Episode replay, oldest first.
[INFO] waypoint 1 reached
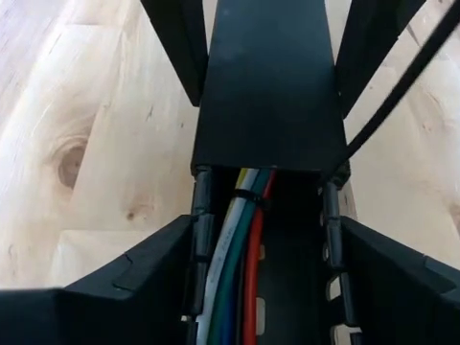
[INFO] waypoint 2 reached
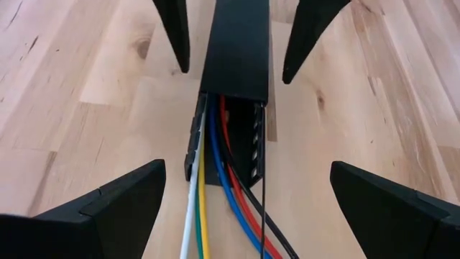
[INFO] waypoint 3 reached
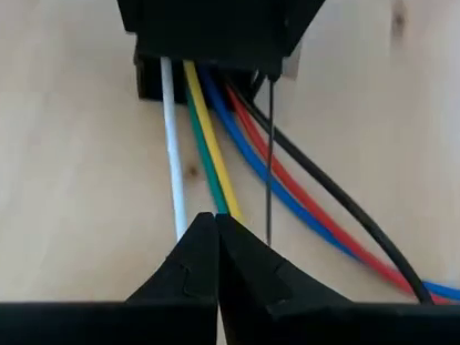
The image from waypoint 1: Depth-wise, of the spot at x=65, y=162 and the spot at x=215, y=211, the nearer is the spot at x=215, y=211.
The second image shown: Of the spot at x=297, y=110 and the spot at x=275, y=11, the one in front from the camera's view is the spot at x=297, y=110.
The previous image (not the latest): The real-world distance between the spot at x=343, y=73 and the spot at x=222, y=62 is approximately six inches.
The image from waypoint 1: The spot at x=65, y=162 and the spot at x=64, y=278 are two inches apart.
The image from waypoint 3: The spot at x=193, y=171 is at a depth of six inches.
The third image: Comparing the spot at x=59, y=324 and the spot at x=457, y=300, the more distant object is the spot at x=457, y=300.
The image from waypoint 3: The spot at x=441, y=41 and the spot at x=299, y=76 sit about three inches from each other.
